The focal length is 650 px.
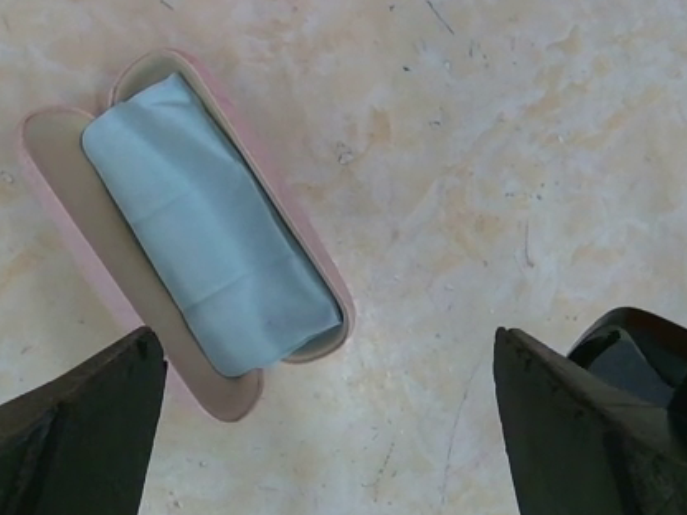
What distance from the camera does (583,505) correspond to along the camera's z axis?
96mm

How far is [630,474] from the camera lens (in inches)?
3.22

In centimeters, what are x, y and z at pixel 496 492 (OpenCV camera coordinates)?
(8.7, 13.4, 36.7)

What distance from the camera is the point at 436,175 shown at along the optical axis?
36.5cm

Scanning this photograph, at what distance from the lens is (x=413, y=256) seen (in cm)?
35.8

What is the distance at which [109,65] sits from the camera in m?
0.312

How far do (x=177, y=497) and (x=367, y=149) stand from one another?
0.204 metres

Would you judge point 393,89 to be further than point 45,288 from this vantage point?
Yes

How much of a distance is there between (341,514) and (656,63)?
341 mm

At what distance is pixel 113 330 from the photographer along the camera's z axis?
0.306m

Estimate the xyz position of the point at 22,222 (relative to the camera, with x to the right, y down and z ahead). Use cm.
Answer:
(-15.0, -1.7, 29.5)

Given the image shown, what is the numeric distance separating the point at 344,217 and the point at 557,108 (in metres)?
0.154

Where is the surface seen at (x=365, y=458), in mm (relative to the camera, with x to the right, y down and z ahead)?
(12, 107, 343)

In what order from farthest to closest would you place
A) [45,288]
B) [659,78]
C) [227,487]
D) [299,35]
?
1. [659,78]
2. [299,35]
3. [227,487]
4. [45,288]

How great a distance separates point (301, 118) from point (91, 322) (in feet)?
0.487

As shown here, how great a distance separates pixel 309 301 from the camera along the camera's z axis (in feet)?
0.984

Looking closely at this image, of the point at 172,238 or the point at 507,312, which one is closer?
the point at 172,238

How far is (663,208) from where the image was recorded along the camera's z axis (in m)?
0.415

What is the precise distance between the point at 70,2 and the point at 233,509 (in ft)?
0.858

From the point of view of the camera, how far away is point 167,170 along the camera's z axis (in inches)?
11.88

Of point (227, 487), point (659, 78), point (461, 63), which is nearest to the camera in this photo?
point (227, 487)

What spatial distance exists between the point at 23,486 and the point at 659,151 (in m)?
0.426
